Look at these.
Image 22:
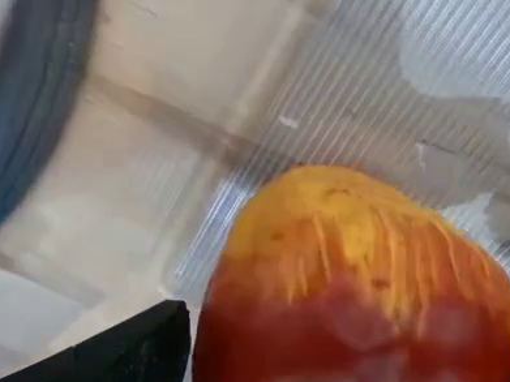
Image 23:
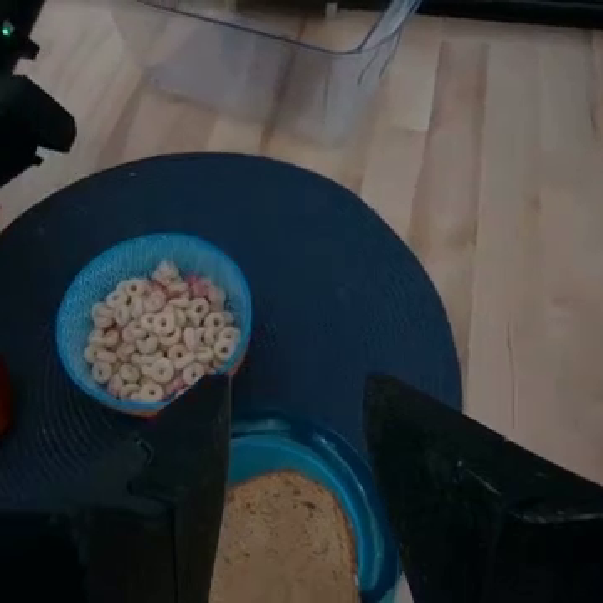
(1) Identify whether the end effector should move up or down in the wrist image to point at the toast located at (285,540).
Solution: down
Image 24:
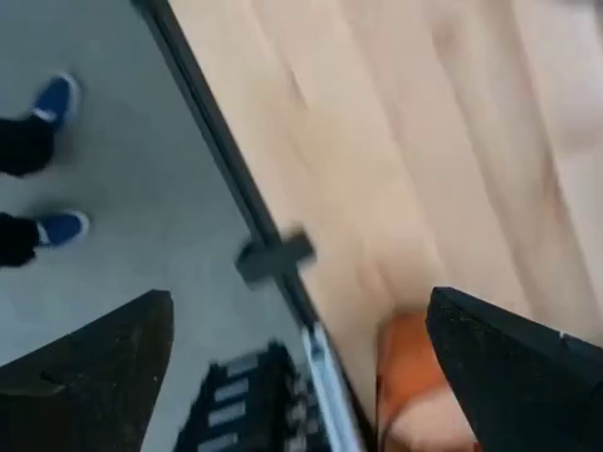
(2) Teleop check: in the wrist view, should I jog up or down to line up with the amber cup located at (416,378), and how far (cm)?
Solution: down: 12 cm
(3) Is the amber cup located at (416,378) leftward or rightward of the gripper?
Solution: right
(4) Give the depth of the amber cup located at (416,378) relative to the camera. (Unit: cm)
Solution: 24 cm
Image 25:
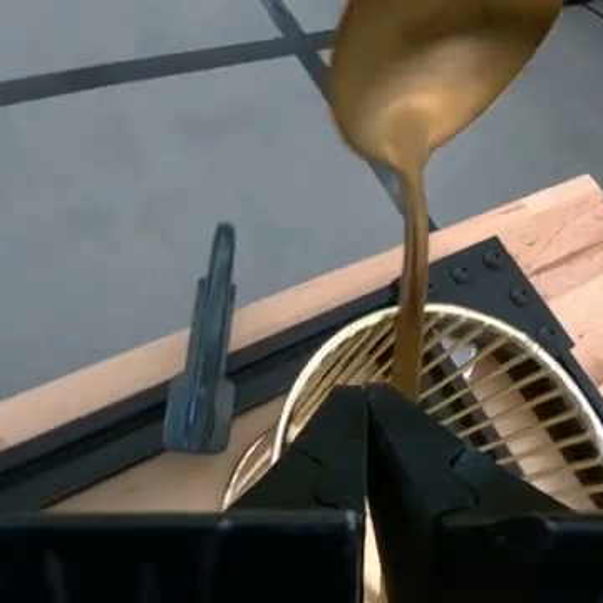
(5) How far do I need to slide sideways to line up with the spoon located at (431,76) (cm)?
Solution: right: 1 cm
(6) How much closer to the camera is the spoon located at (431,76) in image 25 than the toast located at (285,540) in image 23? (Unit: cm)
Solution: 21 cm
